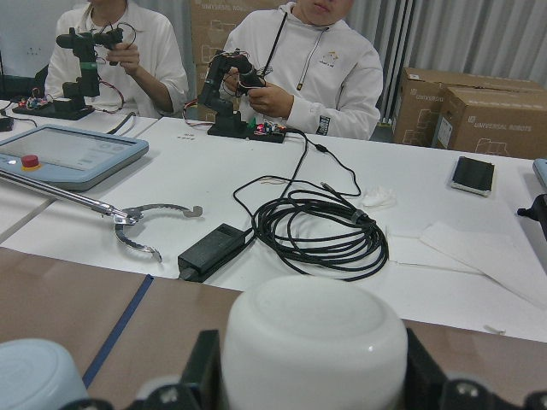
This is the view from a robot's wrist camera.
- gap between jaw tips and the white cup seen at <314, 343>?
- Roughly 5.9 cm
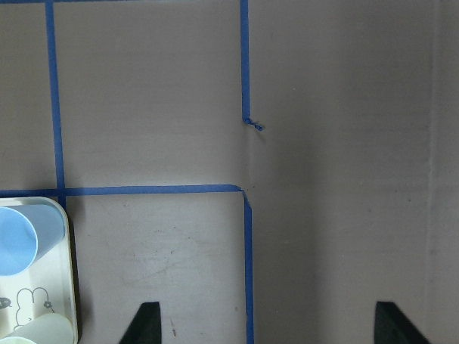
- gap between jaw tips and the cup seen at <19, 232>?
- Roughly 41.0 cm
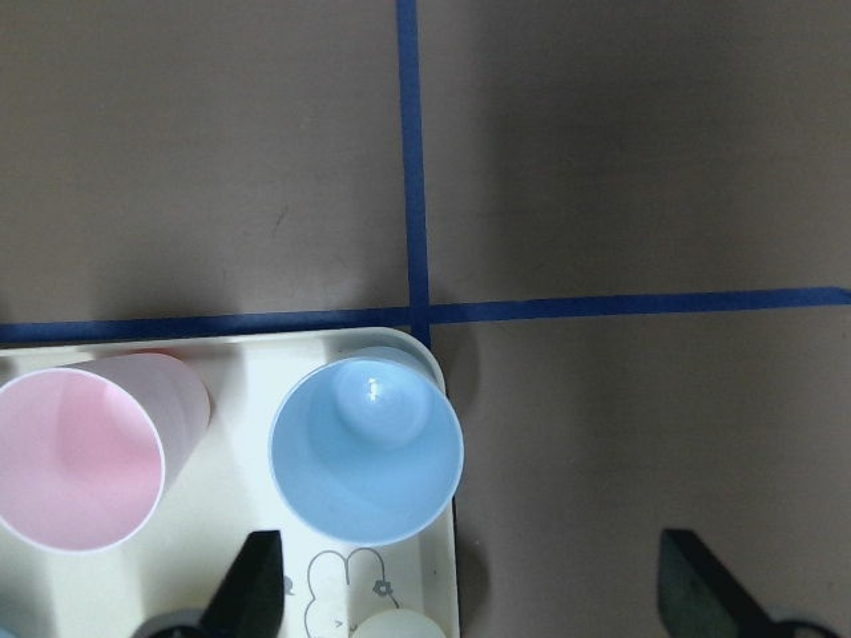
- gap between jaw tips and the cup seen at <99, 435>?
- Roughly 22.5 cm
